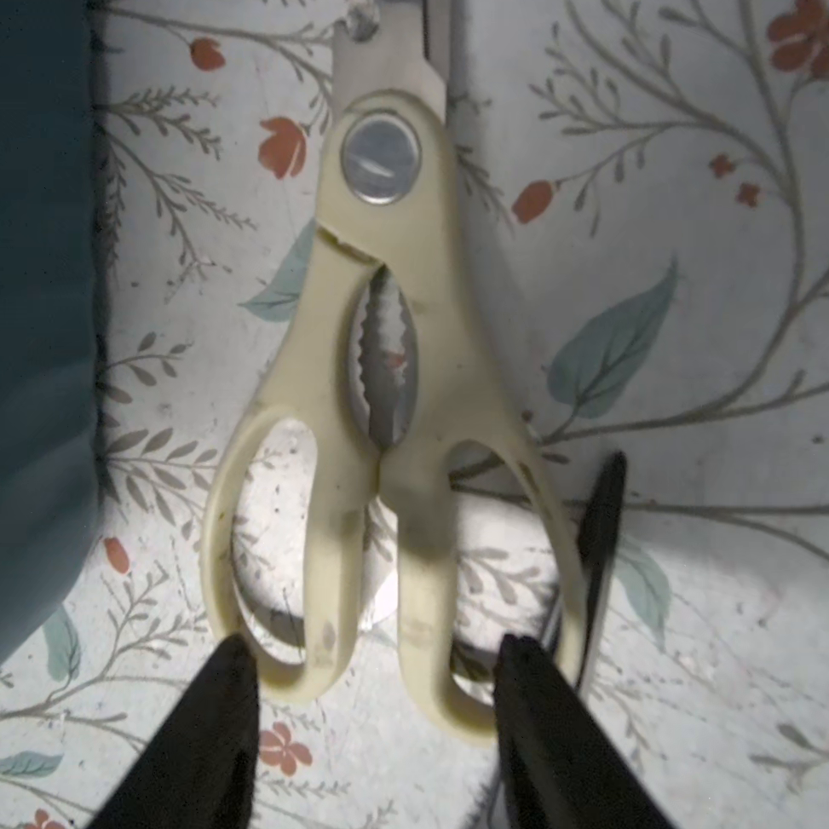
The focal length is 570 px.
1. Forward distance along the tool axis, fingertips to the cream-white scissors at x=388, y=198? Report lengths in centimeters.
Approximately 4.6 cm
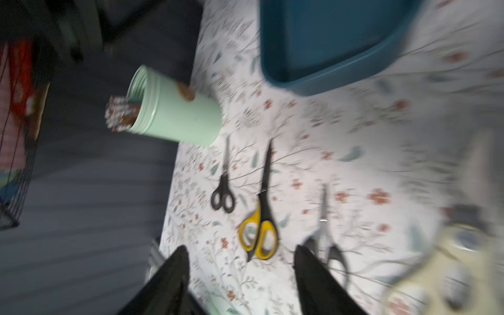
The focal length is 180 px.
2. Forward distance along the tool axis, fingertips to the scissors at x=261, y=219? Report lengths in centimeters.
Approximately 14.0 cm
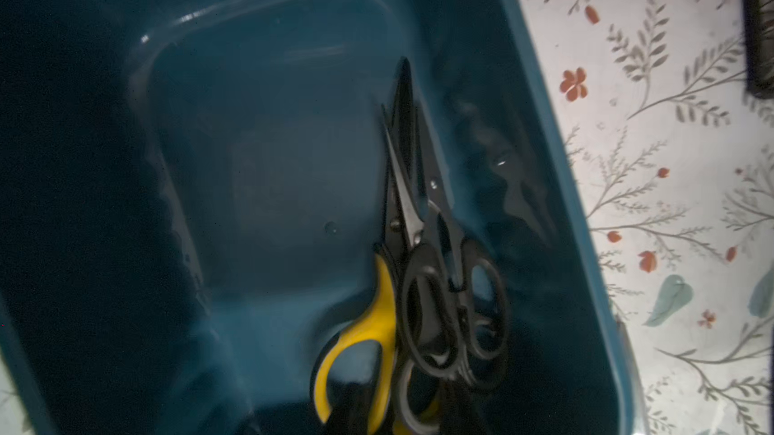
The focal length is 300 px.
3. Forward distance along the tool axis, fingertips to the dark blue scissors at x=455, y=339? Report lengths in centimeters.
Approximately 3.4 cm
